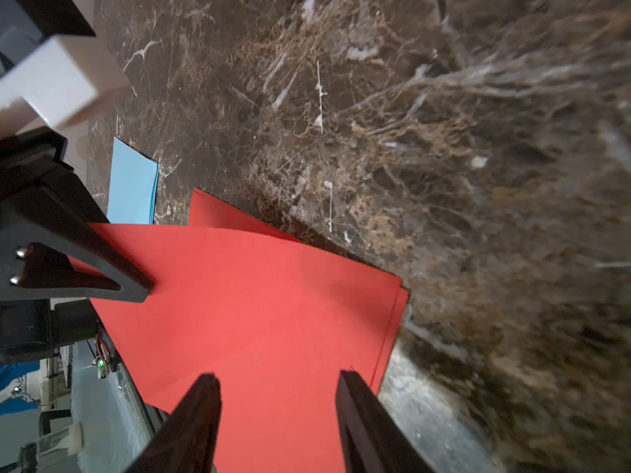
Operator: If I'm looking through this camera, how far away is the blue papers at (131,184)? Give it in cm.
Robot: 35.2 cm.
Operator: How far forward until the jaws are level with the red sheet at (269,307)? Give it in cm.
Robot: 5.5 cm.
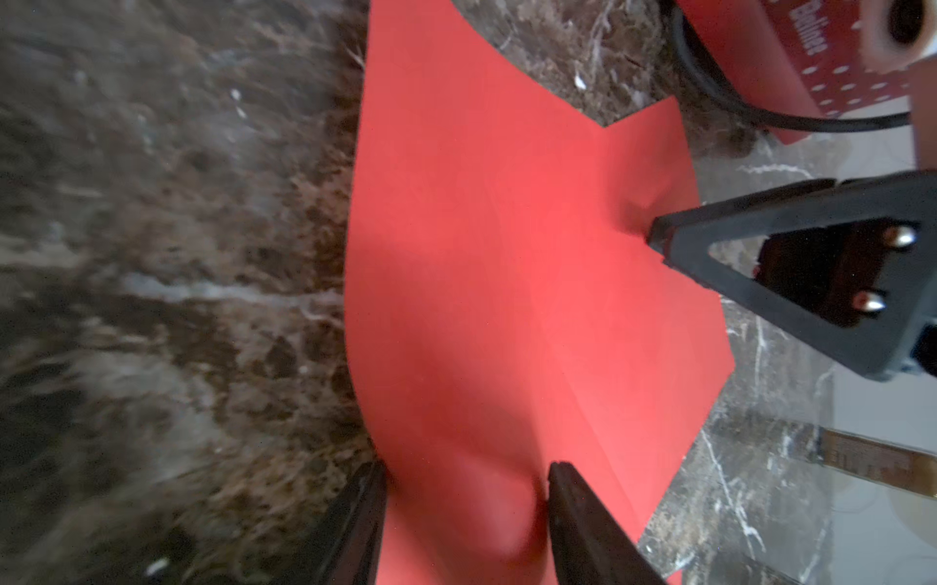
Operator: If I'm looking through this camera, how far away is the overlapped red sheets at (506,254)? Give it in cm.
Robot: 11.5 cm.
